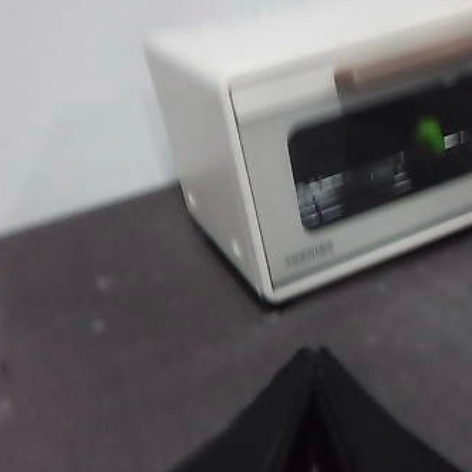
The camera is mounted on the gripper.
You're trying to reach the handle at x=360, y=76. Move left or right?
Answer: right
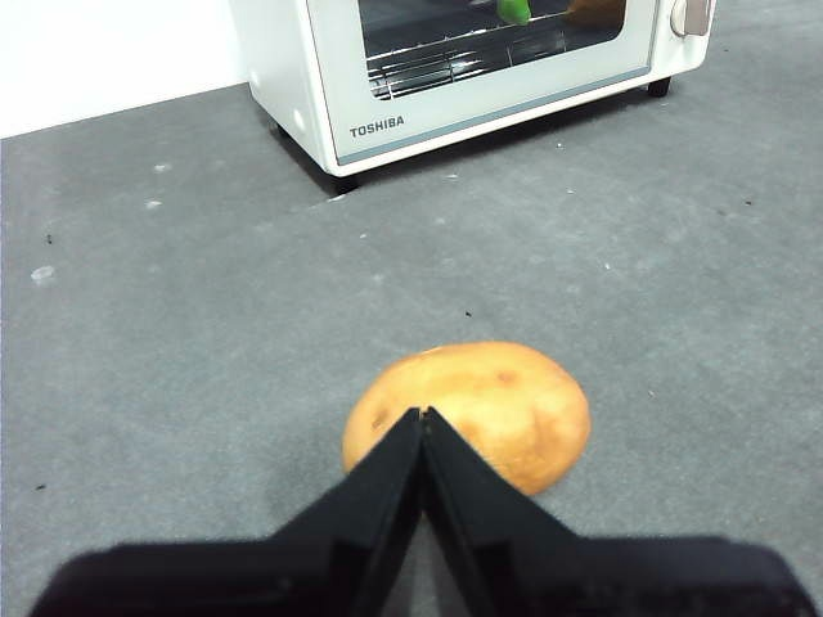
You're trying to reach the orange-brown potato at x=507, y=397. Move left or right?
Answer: right
